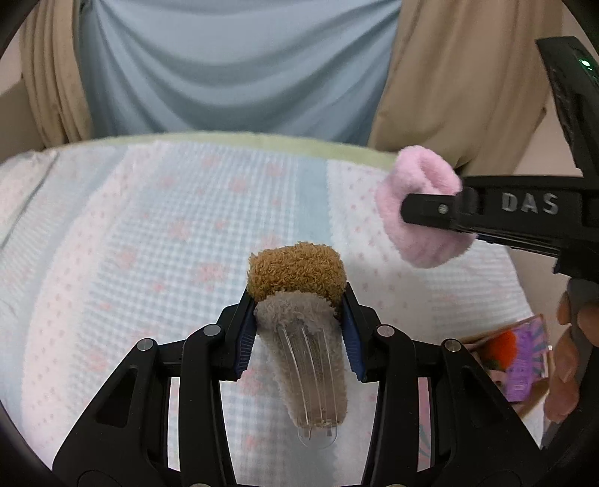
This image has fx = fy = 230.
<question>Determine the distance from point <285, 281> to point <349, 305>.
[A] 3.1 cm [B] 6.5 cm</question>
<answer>A</answer>
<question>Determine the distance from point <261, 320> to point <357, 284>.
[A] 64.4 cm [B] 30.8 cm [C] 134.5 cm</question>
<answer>B</answer>
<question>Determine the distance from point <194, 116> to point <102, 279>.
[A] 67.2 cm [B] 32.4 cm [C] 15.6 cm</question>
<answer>A</answer>
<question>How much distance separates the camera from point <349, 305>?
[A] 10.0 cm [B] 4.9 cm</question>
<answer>A</answer>
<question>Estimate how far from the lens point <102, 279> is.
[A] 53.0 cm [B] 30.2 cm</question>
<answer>B</answer>
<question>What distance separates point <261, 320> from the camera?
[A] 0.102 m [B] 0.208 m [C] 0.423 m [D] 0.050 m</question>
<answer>A</answer>
